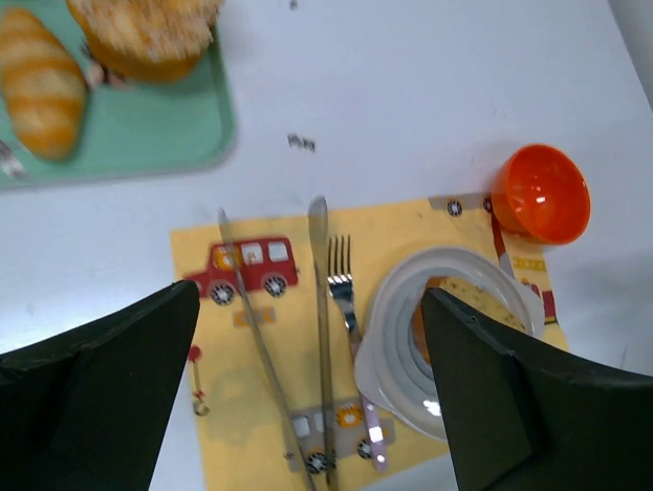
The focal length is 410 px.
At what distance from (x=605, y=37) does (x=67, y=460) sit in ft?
2.606

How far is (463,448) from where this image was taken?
0.104 m

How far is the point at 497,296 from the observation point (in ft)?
1.419

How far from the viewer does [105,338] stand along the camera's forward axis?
0.298 ft

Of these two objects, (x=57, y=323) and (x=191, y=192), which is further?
(x=191, y=192)

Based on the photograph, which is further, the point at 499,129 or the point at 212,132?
the point at 499,129

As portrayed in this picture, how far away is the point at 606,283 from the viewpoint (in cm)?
50.1

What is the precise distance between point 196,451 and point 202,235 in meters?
0.179

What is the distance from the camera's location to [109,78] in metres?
0.370

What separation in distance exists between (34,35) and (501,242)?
480 millimetres

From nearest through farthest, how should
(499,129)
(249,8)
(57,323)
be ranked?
(57,323) < (249,8) < (499,129)

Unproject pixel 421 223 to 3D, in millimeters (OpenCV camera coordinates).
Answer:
(101, -23, 437)

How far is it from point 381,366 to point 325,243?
0.413 ft

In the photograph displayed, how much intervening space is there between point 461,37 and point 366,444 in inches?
19.25

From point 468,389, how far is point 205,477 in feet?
0.979

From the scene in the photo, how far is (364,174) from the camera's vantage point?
43.1 cm

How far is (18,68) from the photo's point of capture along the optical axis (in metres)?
0.314

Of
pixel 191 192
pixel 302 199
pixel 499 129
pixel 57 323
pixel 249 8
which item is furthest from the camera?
pixel 499 129

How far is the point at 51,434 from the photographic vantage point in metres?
0.072

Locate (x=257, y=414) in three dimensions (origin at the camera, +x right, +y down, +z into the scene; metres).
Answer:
(-0.058, 0.143, 0.346)

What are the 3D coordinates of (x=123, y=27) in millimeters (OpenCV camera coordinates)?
(-150, -160, 300)

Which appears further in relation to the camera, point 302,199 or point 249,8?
point 249,8

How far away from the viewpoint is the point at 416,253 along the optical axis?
15.80 inches
